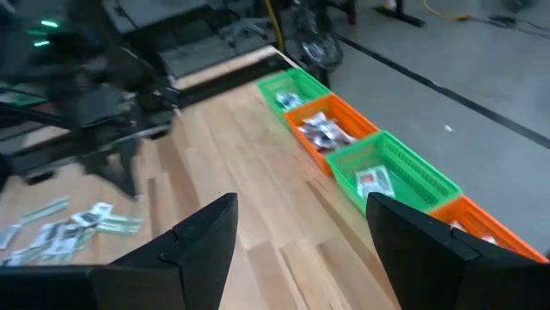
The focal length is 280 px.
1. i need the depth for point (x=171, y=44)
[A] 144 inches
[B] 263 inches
[A]
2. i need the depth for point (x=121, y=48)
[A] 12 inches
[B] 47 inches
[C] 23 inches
[C]
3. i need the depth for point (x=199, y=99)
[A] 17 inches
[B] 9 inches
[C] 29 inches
[C]
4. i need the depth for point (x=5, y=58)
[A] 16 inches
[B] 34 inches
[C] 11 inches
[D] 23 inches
[C]
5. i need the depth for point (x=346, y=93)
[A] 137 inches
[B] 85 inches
[B]
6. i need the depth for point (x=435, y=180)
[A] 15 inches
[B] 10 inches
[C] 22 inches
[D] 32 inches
[A]
